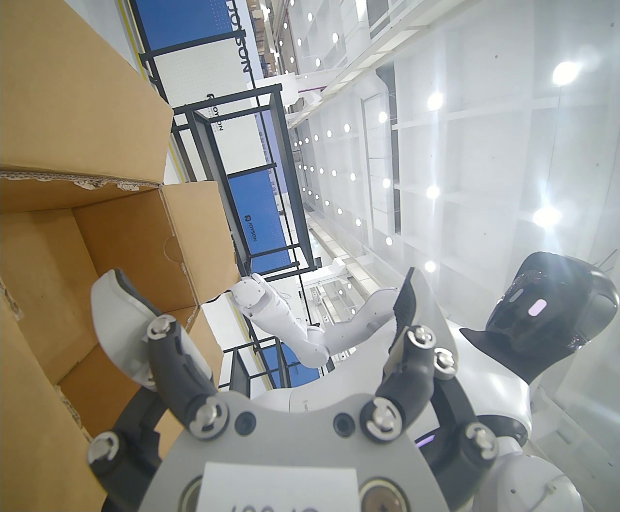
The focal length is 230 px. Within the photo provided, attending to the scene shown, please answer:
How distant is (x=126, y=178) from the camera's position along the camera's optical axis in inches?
10.81

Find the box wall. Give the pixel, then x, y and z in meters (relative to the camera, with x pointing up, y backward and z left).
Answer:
[58, 242], at (0.026, -0.327, 0.358)

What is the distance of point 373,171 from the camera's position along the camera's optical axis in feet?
22.15

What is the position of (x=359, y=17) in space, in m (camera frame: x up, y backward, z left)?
(5.646, -5.015, -1.475)

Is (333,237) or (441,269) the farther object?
(333,237)

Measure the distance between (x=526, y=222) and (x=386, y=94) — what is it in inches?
171.18

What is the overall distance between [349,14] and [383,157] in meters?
3.46

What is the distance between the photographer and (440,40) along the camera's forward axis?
4113 mm

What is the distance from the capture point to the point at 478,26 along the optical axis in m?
3.50

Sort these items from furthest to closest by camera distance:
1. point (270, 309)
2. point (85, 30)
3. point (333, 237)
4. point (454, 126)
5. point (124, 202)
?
point (333, 237)
point (454, 126)
point (270, 309)
point (124, 202)
point (85, 30)

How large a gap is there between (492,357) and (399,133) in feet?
21.51

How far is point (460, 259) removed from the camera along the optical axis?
4953 mm

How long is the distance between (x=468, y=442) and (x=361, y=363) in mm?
491

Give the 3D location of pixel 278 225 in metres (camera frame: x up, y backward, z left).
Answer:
(0.477, -3.226, 0.245)

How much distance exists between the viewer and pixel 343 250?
8.24 metres

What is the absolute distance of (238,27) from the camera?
87.89 inches

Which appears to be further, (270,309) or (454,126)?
(454,126)

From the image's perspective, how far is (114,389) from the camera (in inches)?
10.00
